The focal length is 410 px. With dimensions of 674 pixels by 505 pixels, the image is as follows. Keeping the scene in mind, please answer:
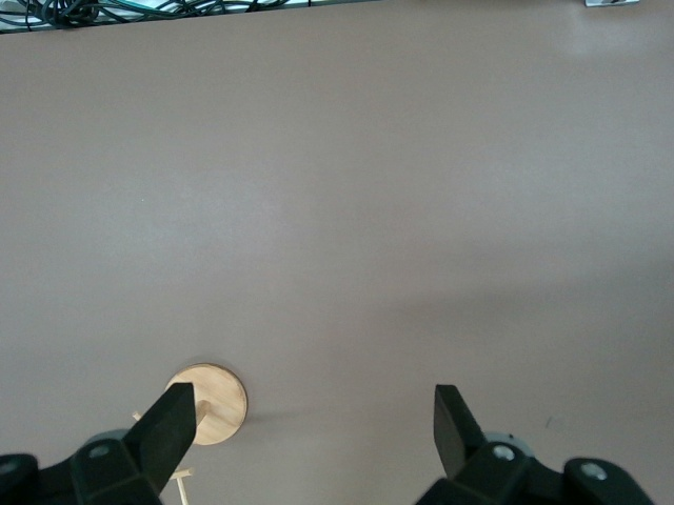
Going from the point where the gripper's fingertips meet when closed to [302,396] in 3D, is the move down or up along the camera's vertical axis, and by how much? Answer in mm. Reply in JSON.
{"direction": "down", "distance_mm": 160}

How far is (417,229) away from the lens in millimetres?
635

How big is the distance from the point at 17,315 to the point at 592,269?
35.95 inches

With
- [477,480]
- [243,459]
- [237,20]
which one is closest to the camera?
[477,480]

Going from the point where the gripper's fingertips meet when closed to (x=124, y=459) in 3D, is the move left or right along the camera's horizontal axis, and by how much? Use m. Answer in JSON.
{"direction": "left", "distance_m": 0.044}

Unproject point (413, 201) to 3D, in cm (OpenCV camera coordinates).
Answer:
(11.3, -8.6, 63.2)

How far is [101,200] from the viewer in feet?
2.065

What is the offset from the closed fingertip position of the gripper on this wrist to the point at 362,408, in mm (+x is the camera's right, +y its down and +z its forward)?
(46, 181, 489)

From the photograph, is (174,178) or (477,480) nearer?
(477,480)

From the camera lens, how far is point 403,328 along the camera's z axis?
644 millimetres

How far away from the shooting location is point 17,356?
64.6 centimetres

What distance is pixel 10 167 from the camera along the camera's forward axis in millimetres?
625

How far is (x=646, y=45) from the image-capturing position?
620 mm

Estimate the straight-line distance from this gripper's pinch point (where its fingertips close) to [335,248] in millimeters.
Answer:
477

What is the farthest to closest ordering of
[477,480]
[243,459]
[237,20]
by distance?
[243,459], [237,20], [477,480]

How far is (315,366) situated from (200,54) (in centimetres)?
51.4

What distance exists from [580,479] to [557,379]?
647mm

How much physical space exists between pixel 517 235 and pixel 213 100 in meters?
0.514

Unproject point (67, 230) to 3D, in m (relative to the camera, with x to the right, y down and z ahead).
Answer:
(-0.425, -0.041, 0.632)

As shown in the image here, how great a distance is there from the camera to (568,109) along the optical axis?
62.5cm

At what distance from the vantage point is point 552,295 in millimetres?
643

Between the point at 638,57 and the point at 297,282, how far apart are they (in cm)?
62.8

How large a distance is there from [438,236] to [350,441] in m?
0.359

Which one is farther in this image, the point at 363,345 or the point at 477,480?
the point at 363,345

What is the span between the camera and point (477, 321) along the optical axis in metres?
0.644

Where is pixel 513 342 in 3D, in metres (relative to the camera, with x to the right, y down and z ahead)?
(0.275, 0.136, 0.647)

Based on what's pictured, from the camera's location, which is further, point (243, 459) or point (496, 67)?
point (243, 459)
